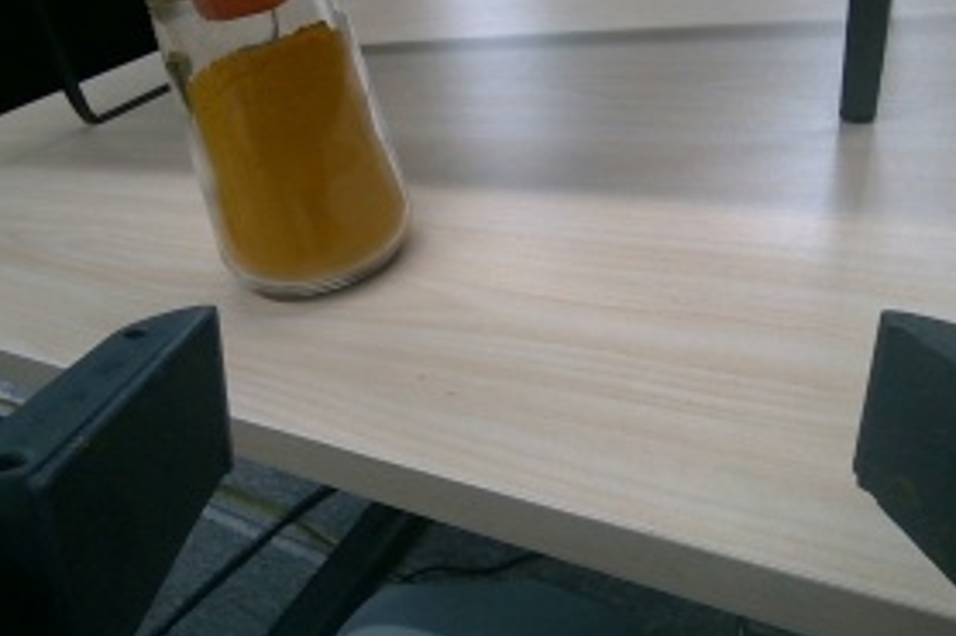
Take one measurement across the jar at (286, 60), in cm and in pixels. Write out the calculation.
Actual size ~ 6.0 cm
Opposite edges: (181, 96), (351, 38)
Size in the image = sqrt((351 - 181)**2 + (96 - 38)**2) = 180 px
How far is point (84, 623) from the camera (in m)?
0.066
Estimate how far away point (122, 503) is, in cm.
7.3
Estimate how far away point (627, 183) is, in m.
0.318
